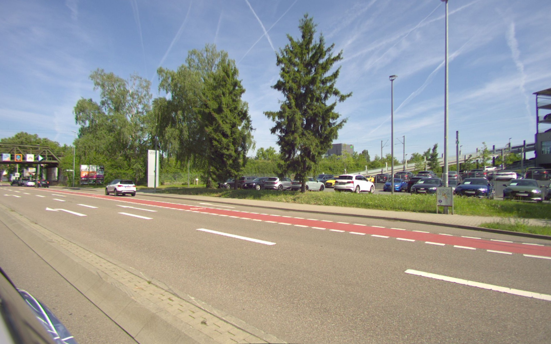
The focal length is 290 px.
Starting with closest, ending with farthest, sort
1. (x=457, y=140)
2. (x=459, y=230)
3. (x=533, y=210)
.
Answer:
1. (x=459, y=230)
2. (x=533, y=210)
3. (x=457, y=140)

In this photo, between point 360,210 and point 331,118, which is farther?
point 331,118

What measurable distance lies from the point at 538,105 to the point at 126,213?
9046 cm

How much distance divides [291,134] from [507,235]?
13.7 meters

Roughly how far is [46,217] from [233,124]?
52.6 feet

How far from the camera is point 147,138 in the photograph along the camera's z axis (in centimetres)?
5012

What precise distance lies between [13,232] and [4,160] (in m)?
72.0

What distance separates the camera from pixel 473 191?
17.6 metres

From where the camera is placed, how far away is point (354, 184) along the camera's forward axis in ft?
73.4

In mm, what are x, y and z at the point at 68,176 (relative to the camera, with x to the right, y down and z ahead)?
(-40658, 1019, 57433)

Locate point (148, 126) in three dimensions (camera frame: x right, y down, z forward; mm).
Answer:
(-18837, -6703, 43926)

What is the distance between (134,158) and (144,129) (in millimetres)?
6060

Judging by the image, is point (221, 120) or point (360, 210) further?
point (221, 120)

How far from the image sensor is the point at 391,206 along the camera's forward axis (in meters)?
15.6

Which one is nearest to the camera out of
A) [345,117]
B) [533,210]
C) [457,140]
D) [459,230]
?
[459,230]

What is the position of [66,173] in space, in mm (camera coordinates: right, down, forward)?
(-41865, 399, 58514)

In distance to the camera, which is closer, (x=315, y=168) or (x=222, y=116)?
(x=315, y=168)

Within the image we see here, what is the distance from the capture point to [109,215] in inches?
480

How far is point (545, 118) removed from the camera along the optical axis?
6666 cm

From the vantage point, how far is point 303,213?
1534 cm

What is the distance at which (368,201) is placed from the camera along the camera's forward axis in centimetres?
1676

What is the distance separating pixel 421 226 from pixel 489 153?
38230mm

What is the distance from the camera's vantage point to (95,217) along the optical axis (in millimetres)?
11375
